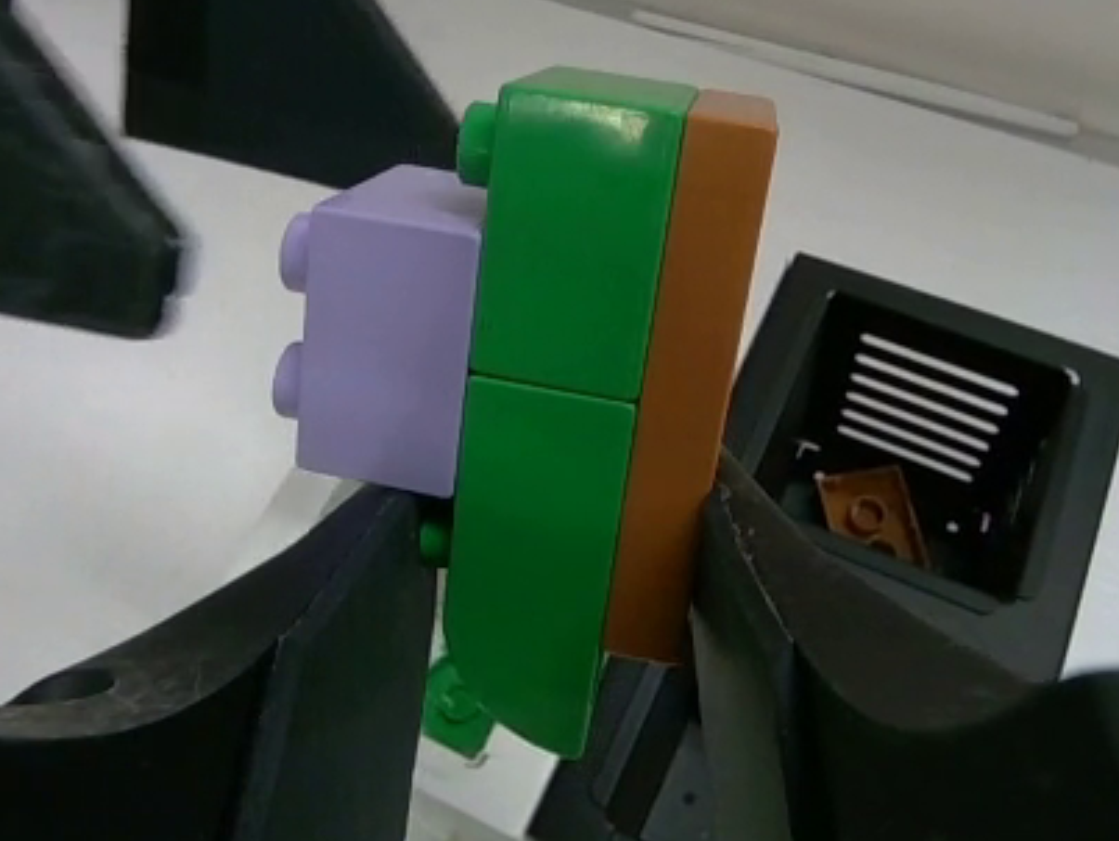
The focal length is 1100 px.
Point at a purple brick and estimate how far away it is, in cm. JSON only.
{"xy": [385, 260], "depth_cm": 12.0}
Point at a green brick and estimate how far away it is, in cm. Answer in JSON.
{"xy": [577, 148], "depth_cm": 11.3}
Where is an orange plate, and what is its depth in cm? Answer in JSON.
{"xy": [730, 129], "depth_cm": 11.0}
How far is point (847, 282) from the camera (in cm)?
34.0
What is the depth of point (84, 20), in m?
0.625
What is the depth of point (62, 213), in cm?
11.2
